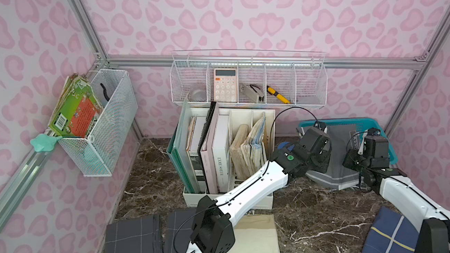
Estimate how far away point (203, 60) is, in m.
0.948
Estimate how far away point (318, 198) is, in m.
1.016
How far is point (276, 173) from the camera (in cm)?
60.8
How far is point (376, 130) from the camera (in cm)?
80.3
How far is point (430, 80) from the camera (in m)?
0.980
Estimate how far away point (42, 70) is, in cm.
70.7
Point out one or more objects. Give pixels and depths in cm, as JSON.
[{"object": "clear tape roll", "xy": [199, 96], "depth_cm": 100.0}, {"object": "mint green clip", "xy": [41, 144], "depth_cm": 63.2}, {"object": "green folder", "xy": [177, 152], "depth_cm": 77.1}, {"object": "yellow utility knife", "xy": [280, 97], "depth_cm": 99.7}, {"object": "green red booklet", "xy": [78, 108], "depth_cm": 74.8}, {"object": "blue lid pencil jar", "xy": [291, 147], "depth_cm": 68.4}]
